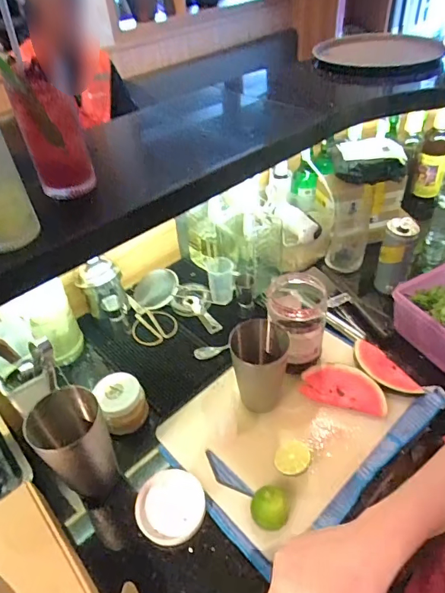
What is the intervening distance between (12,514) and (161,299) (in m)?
0.458

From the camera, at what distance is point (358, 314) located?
80.3 centimetres

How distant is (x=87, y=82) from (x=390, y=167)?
5.529 ft

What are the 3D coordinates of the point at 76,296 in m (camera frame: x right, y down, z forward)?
(-0.271, -0.001, 0.776)

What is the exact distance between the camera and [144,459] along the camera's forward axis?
0.939m

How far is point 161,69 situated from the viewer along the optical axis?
253.4cm

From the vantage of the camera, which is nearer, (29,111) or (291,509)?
(29,111)

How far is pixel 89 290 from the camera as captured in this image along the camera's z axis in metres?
0.760

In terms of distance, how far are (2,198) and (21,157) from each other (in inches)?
4.41

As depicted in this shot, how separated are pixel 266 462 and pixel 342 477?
0.106 metres

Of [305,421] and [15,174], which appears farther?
[305,421]

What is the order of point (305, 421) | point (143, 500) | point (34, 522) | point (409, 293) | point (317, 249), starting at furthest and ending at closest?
1. point (317, 249)
2. point (409, 293)
3. point (305, 421)
4. point (143, 500)
5. point (34, 522)

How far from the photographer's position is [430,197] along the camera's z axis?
105.9cm

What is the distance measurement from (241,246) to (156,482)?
1.553 feet

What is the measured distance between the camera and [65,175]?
1.774 feet

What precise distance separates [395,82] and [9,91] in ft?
2.213

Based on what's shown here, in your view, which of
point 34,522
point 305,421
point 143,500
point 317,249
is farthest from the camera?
point 317,249

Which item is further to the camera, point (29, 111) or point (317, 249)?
point (317, 249)

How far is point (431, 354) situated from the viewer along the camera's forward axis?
0.715 meters

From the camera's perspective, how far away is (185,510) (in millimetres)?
559

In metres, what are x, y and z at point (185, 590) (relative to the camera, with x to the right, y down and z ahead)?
(-0.044, 0.351, 0.500)

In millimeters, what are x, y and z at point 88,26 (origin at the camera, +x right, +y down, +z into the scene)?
(-616, -1235, 1917)

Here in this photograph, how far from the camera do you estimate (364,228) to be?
38.13 inches
